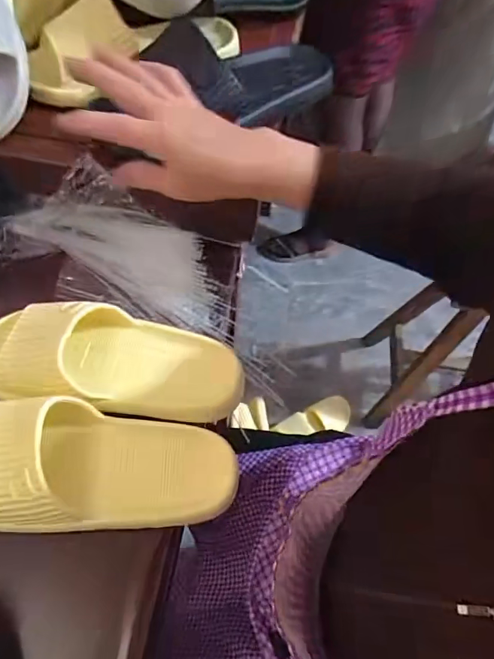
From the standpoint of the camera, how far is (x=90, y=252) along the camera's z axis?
48.6 cm

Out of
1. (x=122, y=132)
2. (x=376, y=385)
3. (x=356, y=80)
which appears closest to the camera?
(x=122, y=132)

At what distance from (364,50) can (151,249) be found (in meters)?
0.874

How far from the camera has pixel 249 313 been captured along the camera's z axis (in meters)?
1.422

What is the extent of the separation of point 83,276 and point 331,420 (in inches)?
35.61

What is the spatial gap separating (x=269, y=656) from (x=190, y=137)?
19.92 inches

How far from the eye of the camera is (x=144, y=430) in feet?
1.183

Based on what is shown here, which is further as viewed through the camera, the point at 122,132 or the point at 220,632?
the point at 220,632

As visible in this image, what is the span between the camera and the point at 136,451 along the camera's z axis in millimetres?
350

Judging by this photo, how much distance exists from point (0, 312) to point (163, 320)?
0.168m

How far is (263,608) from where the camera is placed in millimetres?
458

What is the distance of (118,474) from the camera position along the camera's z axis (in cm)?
33.6

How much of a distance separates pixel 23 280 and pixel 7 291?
20mm

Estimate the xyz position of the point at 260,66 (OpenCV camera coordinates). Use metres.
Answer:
(0.011, -0.279, 0.538)

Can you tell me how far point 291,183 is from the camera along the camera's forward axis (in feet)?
1.300

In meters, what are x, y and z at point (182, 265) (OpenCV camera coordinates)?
(-0.070, -0.059, 0.470)

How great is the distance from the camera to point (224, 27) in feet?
1.839

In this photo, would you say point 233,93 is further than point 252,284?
No

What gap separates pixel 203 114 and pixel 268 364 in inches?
38.70

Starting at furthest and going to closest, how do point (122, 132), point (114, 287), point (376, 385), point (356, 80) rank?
point (376, 385) → point (356, 80) → point (114, 287) → point (122, 132)

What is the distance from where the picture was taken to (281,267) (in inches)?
59.24

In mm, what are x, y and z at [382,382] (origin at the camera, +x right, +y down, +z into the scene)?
(392, 178, 1310)

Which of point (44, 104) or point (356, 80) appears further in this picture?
point (356, 80)
